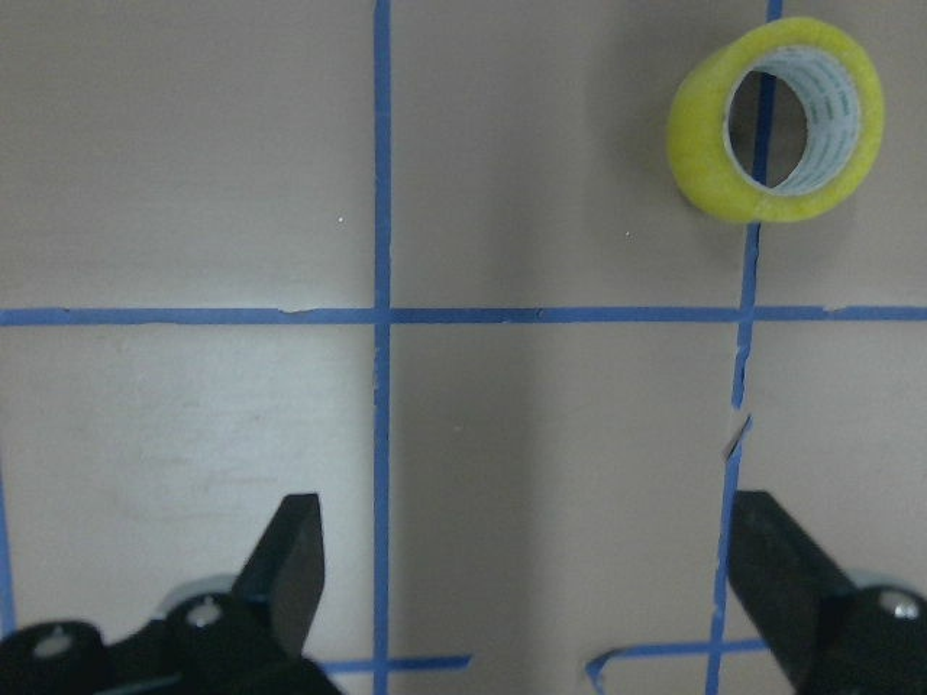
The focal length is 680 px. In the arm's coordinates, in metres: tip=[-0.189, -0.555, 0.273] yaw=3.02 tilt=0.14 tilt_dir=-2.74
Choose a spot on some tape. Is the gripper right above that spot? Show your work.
Tape: at (829, 71)
Where the gripper would land: (449, 349)
Offset right in the image ~ 0.219 m
Offset up in the image ~ 0.161 m
Image right, in the arm's axes = (cos(yaw), sin(yaw)) = (cos(3.02), sin(3.02)) = (-0.993, 0.121)
Image up, in the arm's axes = (-sin(yaw), cos(yaw)) = (-0.121, -0.993)
Move = offset right * image right + offset up * image up = 0.219 * (-0.993, 0.121) + 0.161 * (-0.121, -0.993) = (-0.237, -0.133) m
New position = tip + move = (-0.189, -0.555) + (-0.237, -0.133) = (-0.426, -0.688) m
Distance to move = sqrt((-0.237)**2 + (-0.133)**2) = 0.272 m
Lined up (within 0.02 m)? 0.272 >= 0.02, so no
